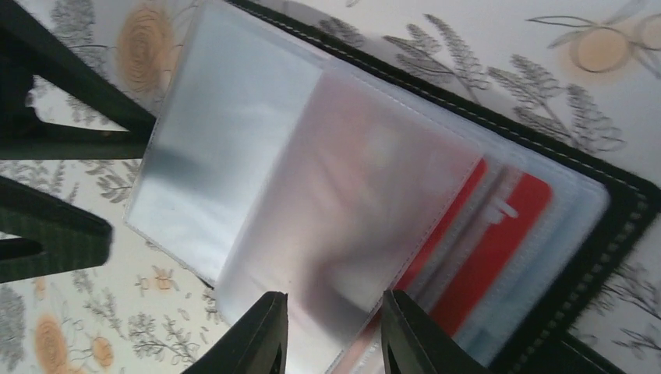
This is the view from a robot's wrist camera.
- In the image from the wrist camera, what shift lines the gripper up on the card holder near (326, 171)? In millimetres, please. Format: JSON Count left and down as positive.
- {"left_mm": 4, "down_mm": -34}
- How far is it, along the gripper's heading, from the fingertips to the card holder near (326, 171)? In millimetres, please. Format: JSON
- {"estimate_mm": 21}
